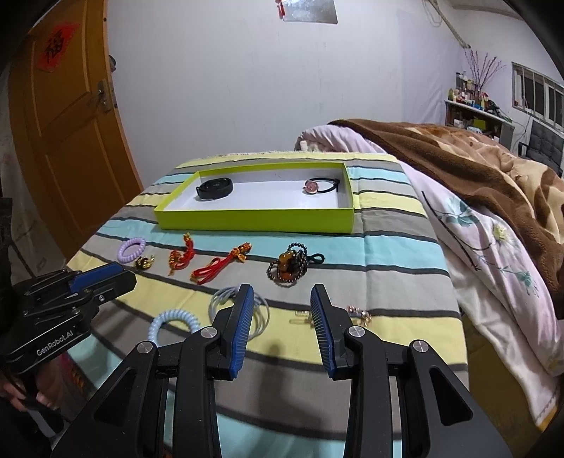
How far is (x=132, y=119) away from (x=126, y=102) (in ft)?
0.45

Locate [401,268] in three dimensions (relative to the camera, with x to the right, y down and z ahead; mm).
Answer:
(121, 32, 192)

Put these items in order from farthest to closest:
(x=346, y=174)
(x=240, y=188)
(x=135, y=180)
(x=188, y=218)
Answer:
(x=135, y=180) → (x=240, y=188) → (x=346, y=174) → (x=188, y=218)

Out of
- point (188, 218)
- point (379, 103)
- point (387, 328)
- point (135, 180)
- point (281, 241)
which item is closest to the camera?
point (387, 328)

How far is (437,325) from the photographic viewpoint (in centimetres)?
13.6

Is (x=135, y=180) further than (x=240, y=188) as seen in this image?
Yes

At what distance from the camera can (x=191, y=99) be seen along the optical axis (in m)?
1.06

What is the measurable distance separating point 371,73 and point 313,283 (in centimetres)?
171.1

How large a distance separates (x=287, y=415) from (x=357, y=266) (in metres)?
0.15

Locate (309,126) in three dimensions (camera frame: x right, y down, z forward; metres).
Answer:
(0.201, -0.757, 1.347)

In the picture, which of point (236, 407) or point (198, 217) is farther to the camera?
point (198, 217)

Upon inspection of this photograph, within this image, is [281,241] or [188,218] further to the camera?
[188,218]

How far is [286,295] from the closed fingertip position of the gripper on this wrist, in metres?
0.06

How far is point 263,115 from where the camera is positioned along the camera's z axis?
4.046ft

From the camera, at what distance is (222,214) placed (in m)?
0.26

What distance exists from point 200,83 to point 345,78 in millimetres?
971

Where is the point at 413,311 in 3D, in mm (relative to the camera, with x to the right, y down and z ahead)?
(114, 65, 153)

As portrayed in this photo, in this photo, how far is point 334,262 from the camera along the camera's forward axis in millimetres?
215

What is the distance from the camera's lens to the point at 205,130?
1206 mm

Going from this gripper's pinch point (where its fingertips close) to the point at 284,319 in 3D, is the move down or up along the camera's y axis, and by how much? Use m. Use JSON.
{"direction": "down", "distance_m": 0.032}

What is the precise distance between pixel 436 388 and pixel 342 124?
2.647 ft

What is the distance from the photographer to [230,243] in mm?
258

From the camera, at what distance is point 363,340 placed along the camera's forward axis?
0.07 metres

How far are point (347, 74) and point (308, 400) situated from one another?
1683mm

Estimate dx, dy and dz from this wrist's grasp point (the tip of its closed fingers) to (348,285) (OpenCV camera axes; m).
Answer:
(0.061, 0.008, 0.061)

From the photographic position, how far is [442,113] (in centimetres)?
147.0

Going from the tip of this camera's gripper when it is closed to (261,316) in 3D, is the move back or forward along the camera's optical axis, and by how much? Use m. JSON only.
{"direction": "forward", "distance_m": 0.046}
